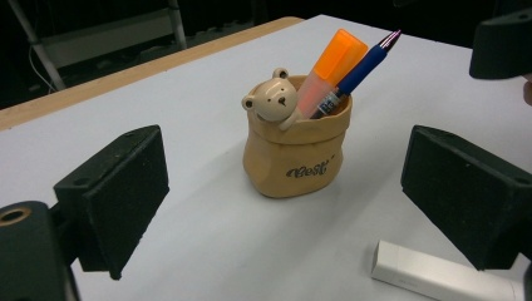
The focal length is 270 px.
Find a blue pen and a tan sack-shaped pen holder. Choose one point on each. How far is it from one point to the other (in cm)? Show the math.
Blue pen: pixel (375, 55), depth ≈ 18.7 cm
Tan sack-shaped pen holder: pixel (292, 159), depth ≈ 19.9 cm
Offset across the image ≈ 9.1 cm
Depth offset = 19.9 − 18.7 = 1.2 cm
Straight-line distance = √(offset across the image² + depth offset²) = √(9.1² + 1.2²) = 9.2 cm
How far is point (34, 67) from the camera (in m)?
1.41
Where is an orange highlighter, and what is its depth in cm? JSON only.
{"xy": [346, 49], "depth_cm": 19.0}
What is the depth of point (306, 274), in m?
0.18
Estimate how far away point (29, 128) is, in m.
0.31
